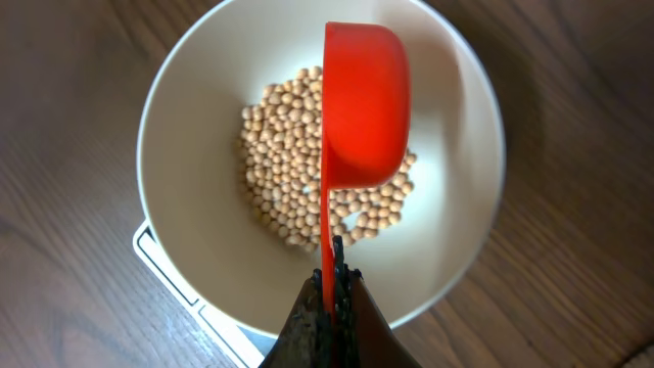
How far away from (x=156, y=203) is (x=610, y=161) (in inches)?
11.28

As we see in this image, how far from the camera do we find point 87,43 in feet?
0.926

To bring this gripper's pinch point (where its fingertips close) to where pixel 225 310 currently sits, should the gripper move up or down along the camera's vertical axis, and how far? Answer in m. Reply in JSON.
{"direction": "down", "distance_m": 0.024}

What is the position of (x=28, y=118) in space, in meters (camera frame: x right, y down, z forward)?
(-0.261, -0.057, 0.290)

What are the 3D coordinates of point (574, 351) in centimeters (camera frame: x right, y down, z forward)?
(17.3, 11.6, 22.7)

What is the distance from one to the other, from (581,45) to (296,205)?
0.740 ft

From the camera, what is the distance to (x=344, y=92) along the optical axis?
105 millimetres

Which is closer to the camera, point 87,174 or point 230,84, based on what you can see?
point 230,84

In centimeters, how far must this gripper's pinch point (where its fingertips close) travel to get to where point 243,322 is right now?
7.3

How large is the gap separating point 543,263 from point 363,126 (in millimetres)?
202

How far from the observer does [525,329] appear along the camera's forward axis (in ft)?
0.758

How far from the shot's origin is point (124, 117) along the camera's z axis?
0.907ft

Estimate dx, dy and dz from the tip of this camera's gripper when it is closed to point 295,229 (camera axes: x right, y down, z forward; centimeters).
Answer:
(-1.8, -0.5, 11.5)

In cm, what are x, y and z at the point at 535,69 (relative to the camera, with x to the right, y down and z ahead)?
(15.0, -8.0, 23.2)

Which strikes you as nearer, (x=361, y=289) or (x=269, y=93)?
(x=361, y=289)

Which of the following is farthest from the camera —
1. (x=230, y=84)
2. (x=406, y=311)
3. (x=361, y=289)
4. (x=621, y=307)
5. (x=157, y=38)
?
(x=157, y=38)

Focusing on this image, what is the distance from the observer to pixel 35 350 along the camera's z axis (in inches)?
11.32

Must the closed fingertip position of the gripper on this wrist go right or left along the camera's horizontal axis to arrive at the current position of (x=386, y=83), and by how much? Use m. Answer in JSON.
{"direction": "right", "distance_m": 0.020}

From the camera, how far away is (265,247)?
0.667 ft

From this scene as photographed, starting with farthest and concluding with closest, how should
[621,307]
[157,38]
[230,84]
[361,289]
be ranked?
[157,38] > [621,307] > [230,84] > [361,289]

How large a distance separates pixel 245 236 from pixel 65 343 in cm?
22.0

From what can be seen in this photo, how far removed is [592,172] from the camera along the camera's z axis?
226 mm

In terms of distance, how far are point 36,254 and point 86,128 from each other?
0.393 ft

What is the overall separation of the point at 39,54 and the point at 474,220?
1.216 ft

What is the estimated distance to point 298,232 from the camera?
8.26 inches

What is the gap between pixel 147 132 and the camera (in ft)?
0.529

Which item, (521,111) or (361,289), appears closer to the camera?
(361,289)
